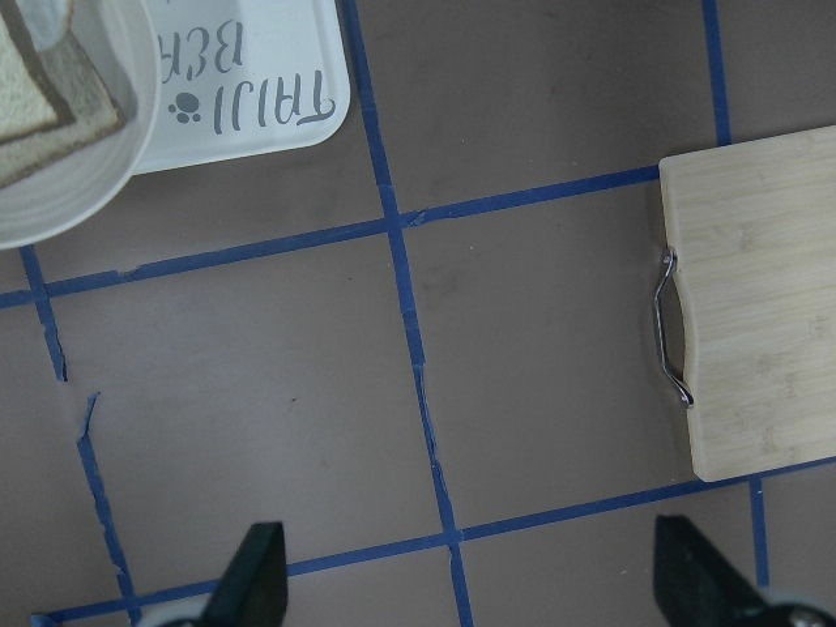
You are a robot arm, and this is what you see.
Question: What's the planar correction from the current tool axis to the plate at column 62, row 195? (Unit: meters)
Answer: 0.230 left; 0.106 up

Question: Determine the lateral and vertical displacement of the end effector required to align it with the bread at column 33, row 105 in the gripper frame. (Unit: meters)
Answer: 0.213 left; 0.148 up

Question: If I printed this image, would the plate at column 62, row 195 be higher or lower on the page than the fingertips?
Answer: higher

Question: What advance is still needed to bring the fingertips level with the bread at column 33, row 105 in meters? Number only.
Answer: 0.169

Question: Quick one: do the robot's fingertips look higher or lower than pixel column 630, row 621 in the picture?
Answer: higher

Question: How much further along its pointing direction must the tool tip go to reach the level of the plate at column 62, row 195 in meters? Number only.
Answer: 0.220

